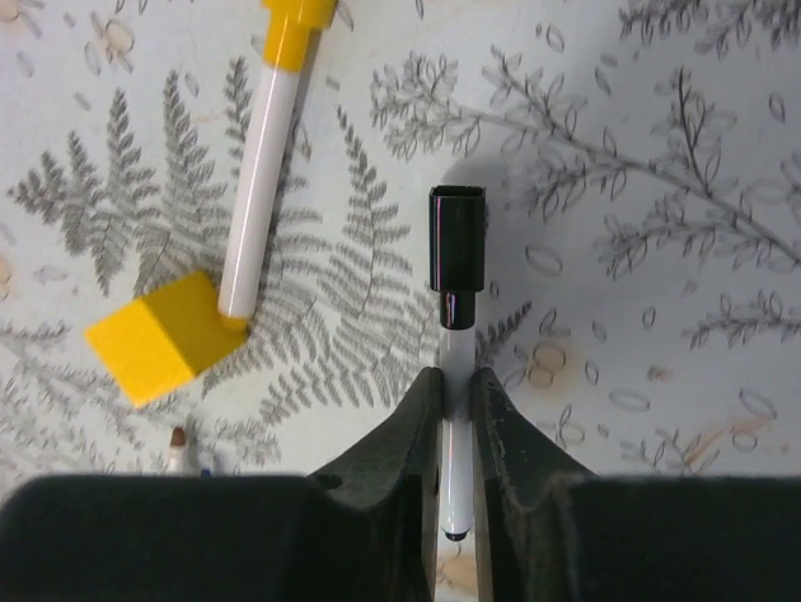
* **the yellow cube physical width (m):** 0.033
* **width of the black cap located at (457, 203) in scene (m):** 0.012
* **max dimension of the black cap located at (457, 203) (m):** 0.035
